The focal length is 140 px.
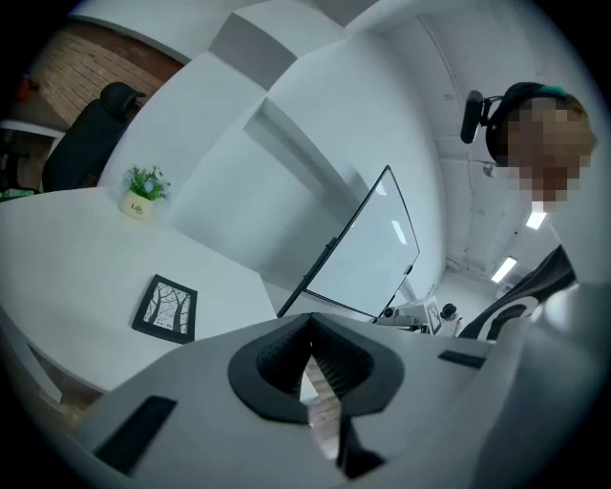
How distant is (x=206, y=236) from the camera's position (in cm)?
68.6

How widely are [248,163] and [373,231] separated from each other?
0.826 metres

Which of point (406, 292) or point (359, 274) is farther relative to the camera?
point (406, 292)

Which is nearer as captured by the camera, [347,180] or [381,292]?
[347,180]

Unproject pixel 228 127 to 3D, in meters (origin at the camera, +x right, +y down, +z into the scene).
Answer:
(-0.313, -0.467, 0.443)

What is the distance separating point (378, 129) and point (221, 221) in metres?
1.198

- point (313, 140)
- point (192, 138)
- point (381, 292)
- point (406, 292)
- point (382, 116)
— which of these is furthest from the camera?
point (406, 292)

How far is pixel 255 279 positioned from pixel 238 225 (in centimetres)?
32.1

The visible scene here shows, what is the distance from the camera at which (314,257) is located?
106.2 cm

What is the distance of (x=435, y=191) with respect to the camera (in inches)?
59.98

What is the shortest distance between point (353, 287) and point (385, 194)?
2.130ft

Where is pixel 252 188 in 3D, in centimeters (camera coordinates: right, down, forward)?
(-29.4, -29.9, 72.7)

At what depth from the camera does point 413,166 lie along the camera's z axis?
1133 mm

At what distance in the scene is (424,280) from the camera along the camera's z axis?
2335 mm

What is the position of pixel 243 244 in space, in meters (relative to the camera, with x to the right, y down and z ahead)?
(-0.364, 0.001, 0.797)

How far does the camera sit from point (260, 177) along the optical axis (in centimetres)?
72.5

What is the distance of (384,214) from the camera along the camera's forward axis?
0.858 metres

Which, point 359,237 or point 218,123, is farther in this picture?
point 359,237

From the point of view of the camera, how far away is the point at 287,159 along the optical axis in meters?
0.761

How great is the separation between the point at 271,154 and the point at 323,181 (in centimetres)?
37.0

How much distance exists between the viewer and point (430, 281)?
2.598m

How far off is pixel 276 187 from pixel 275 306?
0.839m

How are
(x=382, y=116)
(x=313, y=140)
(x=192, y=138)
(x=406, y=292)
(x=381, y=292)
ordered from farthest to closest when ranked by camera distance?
(x=406, y=292) > (x=381, y=292) > (x=382, y=116) > (x=313, y=140) > (x=192, y=138)
